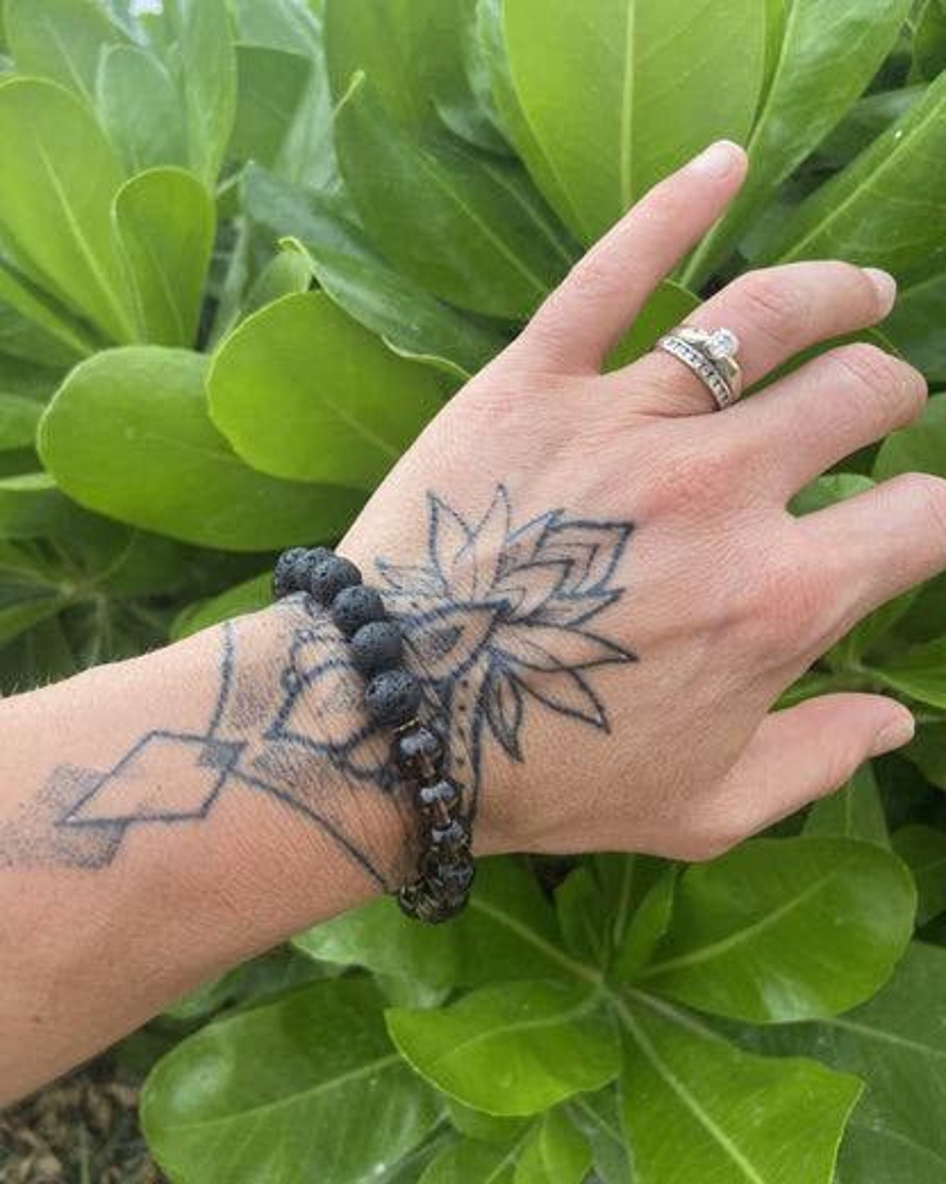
Euclidean the silver ring @ (708, 360)–the bracelet @ (401, 716) ... 9.3cm
the bracelet @ (401, 716) depth (from camera) ... 35.3cm
d(the green leaf @ (173, 457), the spot at pixel (669, 398)) ... 11.4cm
depth of the silver ring @ (708, 360) ... 37.2cm
distance from camera to the spot at pixel (717, 367) ... 37.2cm
measured depth of the green leaf @ (173, 457) ... 41.9cm
the spot at pixel (790, 851) z-depth ... 40.3cm
